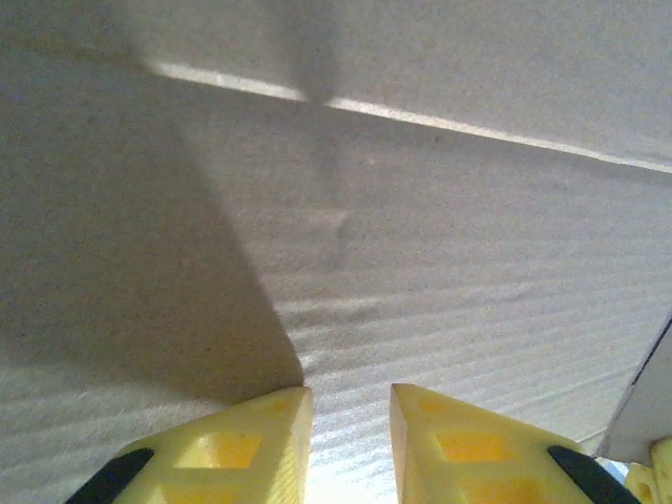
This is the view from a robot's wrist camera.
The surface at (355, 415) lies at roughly 10.8 cm from the camera.
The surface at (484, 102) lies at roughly 8.2 cm from the camera.
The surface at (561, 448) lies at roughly 6.2 cm from the camera.
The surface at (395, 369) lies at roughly 10.7 cm from the camera.
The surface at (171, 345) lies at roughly 7.2 cm from the camera.
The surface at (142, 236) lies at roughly 6.1 cm from the camera.
